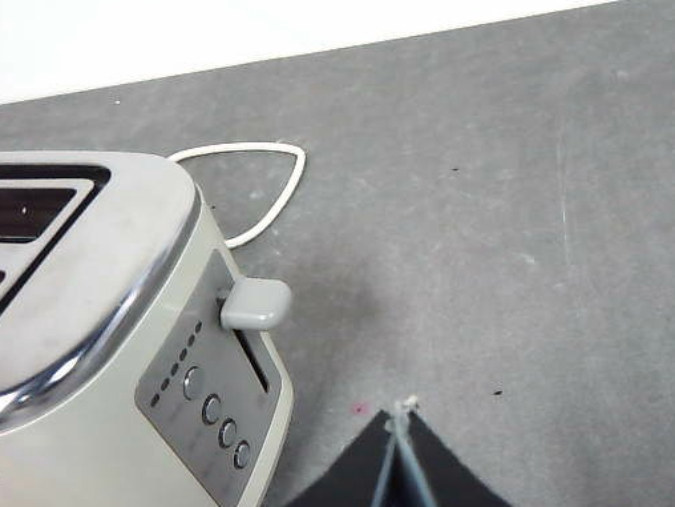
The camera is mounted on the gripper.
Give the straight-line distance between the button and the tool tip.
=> 0.15 meters
